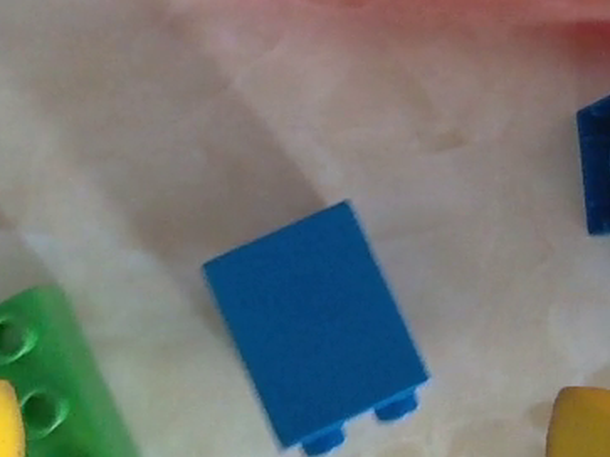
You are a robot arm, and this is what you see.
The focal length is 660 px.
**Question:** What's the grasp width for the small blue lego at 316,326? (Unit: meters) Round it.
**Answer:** About 0.03 metres.

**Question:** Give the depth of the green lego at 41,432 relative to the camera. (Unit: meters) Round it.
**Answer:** About 0.13 metres.

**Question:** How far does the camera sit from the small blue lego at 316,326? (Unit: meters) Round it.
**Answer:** About 0.13 metres.

